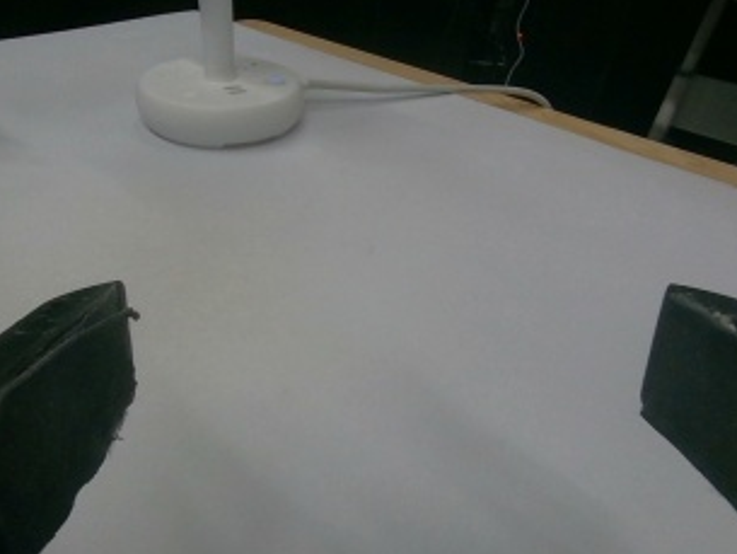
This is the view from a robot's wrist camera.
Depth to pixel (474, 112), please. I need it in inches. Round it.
17
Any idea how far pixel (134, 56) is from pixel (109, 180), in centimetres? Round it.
23
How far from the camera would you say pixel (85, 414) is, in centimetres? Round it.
7
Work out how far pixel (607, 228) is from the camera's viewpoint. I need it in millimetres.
316
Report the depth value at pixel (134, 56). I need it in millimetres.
462
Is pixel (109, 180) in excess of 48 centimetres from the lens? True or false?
False.
